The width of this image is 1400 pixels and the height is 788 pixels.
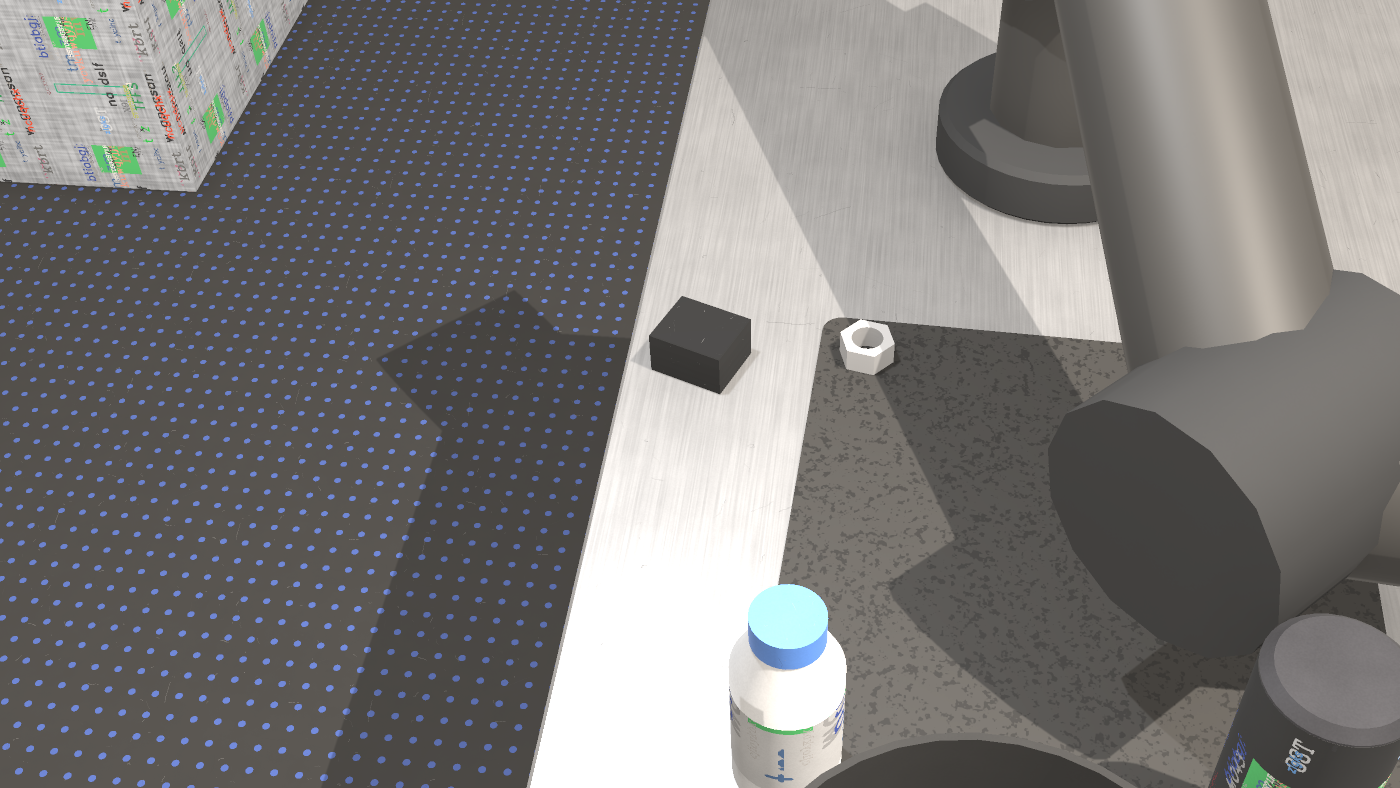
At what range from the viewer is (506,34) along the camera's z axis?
2485 mm

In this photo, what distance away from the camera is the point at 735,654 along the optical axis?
1.946 ft

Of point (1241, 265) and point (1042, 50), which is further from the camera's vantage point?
point (1042, 50)

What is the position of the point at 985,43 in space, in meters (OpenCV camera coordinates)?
(0.192, -0.235, 1.032)

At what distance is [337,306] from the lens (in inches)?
79.74

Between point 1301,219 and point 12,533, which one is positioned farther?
point 12,533

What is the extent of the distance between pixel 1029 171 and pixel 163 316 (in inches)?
57.32

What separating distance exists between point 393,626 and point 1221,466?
1.255 metres

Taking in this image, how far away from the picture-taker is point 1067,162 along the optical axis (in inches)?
34.56

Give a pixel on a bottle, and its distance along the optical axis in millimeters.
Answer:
[786, 692], 576 millimeters

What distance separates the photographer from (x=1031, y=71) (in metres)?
0.863

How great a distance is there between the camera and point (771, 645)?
564 mm

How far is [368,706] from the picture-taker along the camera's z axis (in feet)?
5.187

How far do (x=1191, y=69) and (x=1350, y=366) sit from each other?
133mm

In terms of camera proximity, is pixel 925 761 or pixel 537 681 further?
pixel 537 681

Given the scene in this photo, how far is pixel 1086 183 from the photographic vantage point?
0.869 metres

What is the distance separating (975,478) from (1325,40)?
1.556ft

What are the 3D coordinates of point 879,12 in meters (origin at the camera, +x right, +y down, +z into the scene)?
(0.124, -0.264, 1.064)
